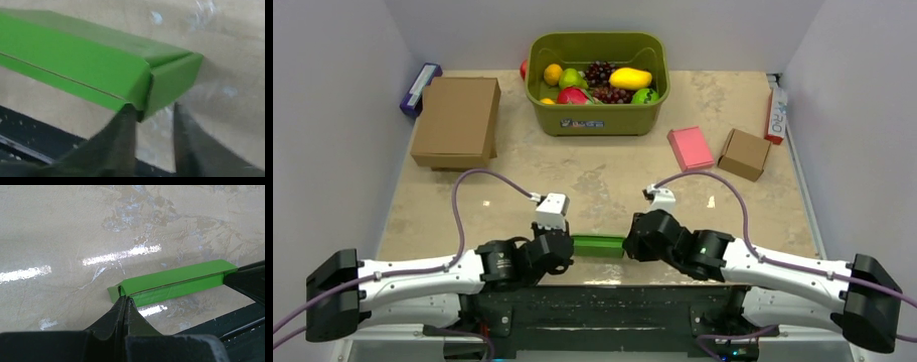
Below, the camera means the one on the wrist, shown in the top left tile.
- i need the depth for the box at 60,55
Use cm. Digits only.
= 15.3
- side-to-side offset of the box at 60,55 from fingertips
Use cm. Digits only. Positive means right.
= -4.4
